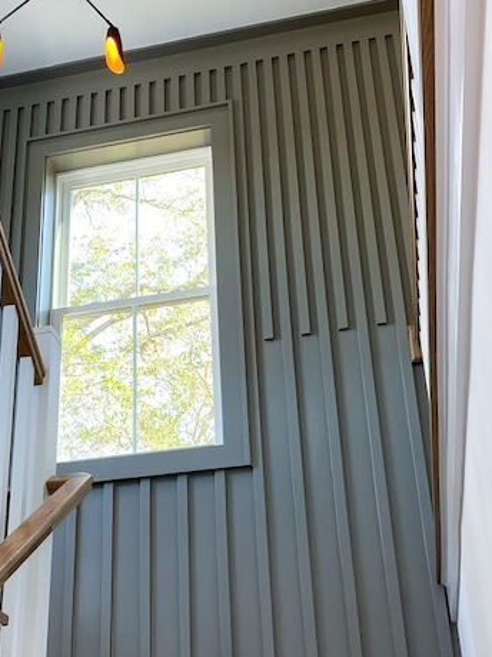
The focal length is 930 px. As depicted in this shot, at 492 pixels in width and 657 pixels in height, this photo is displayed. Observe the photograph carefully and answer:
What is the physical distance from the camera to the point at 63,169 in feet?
15.1

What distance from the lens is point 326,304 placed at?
12.6ft

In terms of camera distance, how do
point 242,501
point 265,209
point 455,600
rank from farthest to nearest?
point 265,209, point 242,501, point 455,600

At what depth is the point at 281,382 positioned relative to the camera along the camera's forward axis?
12.2ft

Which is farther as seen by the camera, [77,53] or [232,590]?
[77,53]

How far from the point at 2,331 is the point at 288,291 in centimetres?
180

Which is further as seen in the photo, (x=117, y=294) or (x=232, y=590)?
(x=117, y=294)

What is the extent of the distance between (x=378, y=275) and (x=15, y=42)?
211cm

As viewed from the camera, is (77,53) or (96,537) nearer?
(96,537)

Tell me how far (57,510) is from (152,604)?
142cm

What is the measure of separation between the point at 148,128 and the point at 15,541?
2917 millimetres

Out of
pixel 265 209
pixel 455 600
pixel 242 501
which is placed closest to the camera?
pixel 455 600

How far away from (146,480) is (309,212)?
1.36 meters

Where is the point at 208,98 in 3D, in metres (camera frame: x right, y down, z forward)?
(-0.18, -1.07, 4.47)

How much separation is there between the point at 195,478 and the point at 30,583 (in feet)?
4.64

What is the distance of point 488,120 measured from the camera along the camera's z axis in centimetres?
108

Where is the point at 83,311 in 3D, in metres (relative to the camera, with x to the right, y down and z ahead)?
(-0.73, -0.08, 4.16)

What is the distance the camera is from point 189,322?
13.4 ft

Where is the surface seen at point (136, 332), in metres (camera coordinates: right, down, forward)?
(-0.48, 0.02, 4.09)

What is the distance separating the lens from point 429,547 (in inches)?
128

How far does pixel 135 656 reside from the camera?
3275 millimetres

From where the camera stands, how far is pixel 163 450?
3.69 meters

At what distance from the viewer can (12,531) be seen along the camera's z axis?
6.67ft
